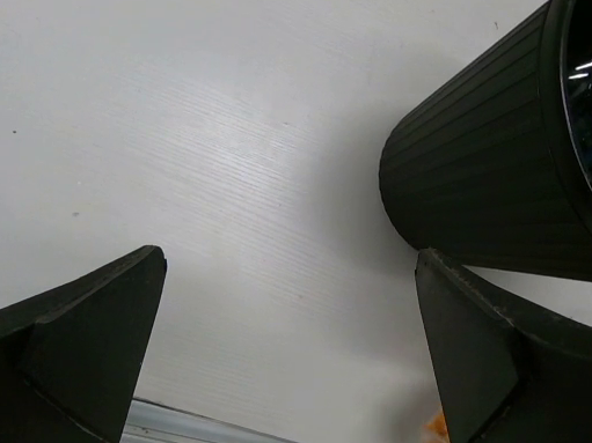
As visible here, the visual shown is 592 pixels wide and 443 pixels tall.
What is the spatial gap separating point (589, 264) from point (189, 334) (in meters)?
0.328

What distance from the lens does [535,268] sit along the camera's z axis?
308 mm

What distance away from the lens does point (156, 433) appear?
0.418 m

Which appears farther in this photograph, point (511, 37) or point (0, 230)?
point (0, 230)

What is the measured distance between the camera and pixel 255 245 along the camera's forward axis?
45.0 cm

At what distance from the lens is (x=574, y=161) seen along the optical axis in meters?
0.227

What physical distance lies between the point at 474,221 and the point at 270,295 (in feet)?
0.678

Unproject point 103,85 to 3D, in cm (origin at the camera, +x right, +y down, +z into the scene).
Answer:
(-18.1, -12.9, 42.5)

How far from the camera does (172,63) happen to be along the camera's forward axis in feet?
1.455

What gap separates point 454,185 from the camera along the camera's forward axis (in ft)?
1.155

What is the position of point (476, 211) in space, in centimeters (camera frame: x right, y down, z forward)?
(13.3, -0.8, 33.1)

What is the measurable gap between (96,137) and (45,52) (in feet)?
0.297

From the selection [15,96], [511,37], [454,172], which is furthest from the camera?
[15,96]

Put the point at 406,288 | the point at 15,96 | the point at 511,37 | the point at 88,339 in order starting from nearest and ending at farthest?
the point at 88,339 → the point at 511,37 → the point at 15,96 → the point at 406,288

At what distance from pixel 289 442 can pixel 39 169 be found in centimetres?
34.4

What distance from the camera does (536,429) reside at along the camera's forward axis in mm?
73

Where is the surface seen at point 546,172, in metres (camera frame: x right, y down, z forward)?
(0.140, -0.027, 0.250)

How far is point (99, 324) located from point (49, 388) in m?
0.021

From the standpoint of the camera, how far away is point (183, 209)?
43.5 cm

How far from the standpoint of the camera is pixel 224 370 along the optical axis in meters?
0.433

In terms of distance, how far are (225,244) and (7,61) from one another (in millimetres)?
257

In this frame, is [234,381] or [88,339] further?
[234,381]
